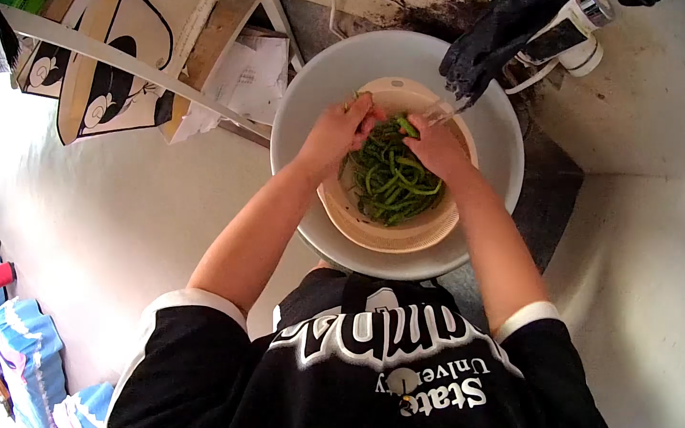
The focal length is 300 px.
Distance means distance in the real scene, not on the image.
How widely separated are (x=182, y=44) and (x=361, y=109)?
0.396 metres

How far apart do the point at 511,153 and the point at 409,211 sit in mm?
210

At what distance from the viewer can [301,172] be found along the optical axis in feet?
1.057

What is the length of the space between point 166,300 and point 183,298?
0.021 metres

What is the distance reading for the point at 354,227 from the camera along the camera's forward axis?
1.512 ft

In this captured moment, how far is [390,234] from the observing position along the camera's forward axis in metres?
0.452

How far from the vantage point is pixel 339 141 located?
329mm

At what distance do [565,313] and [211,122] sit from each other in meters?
0.983

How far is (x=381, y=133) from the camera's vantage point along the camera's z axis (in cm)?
50.8

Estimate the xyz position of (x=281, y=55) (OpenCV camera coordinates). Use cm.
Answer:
(-15.6, -42.8, 69.0)

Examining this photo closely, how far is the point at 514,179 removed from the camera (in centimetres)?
41.8

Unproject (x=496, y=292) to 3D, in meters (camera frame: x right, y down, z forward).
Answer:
(0.184, 0.088, 0.306)

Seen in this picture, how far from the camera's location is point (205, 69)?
457mm

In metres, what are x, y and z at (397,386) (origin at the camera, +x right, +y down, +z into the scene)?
(0.044, 0.130, 0.193)

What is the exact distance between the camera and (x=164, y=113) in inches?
19.07

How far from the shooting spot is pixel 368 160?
0.521 m
